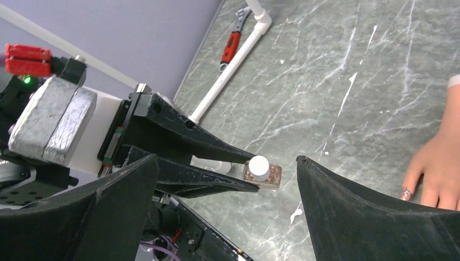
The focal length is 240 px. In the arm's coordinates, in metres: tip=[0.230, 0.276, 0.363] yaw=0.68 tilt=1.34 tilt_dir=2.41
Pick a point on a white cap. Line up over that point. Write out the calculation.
White cap: pixel (259, 165)
Where the gripper would land: (257, 172)
Offset right in the picture ≈ 0.002 m
Offset up in the picture ≈ 0.005 m
Picture right, in the arm's axes = (cos(yaw), sin(yaw)) = (cos(0.68), sin(0.68)) = (0.778, 0.629)
Picture up, in the arm's axes = (-sin(yaw), cos(yaw)) = (-0.629, 0.778)
Move = offset right * picture right + offset up * picture up = 0.002 * (0.778, 0.629) + 0.005 * (-0.629, 0.778) = (-0.002, 0.005) m
Goal = tip + move = (0.230, 0.276) + (-0.002, 0.005) = (0.228, 0.281) m
Distance to move = sqrt((-0.002)^2 + 0.005^2) = 0.005 m
Already lined up (within 0.02 m)? 0.005 < 0.02, so yes
